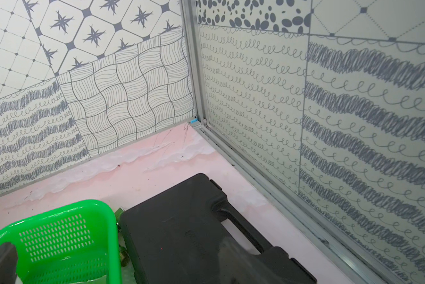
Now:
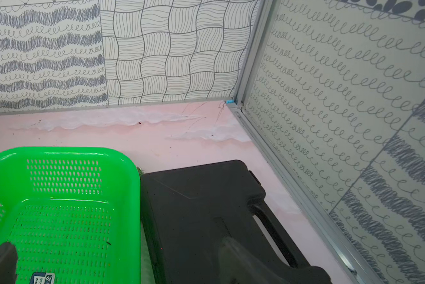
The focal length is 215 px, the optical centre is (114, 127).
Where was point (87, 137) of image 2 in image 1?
[75, 193]
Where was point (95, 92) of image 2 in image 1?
[75, 150]
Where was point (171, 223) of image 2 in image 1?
[150, 249]
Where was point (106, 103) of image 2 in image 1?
[88, 157]
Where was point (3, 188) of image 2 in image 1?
hidden
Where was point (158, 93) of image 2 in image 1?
[130, 134]
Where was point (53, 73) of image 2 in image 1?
[34, 146]
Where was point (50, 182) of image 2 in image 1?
[45, 248]
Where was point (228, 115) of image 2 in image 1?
[193, 134]
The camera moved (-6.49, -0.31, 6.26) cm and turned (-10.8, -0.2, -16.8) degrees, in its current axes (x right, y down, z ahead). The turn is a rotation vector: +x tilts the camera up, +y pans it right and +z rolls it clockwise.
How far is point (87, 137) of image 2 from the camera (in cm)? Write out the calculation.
Match in image 1: (75, 193)
Lens distortion: small, but non-square pixels can throw off triangulation
Depth by eye ≈ 54.4 cm
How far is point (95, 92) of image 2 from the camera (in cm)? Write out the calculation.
Match in image 1: (75, 150)
Lens distortion: small
With the camera's turn undone = (75, 150) rotated by (10.8, 0.2, 16.8) degrees = (77, 98)
Disparity in x = 77 − 95 = -18 px
Pixels from centre = 77 − 114 = -37 px
Depth = (focal length × move right − pixels from centre × move ahead) / disparity = (215 × (-6.49) − (-37) × 6.26) / (-18) = (-1395.35 − (-231.62)) / (-18) = -1163.73 / (-18) = 64.7 cm
